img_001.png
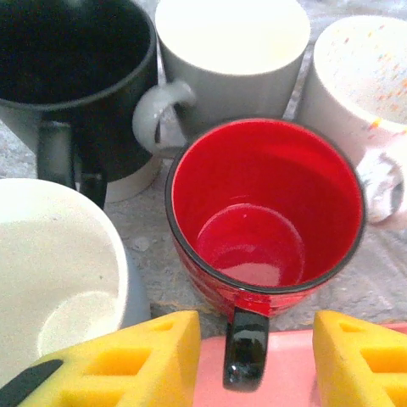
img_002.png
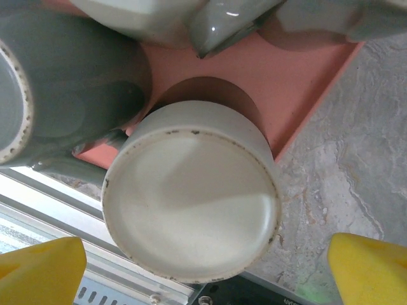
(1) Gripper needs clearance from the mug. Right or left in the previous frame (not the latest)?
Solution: Left
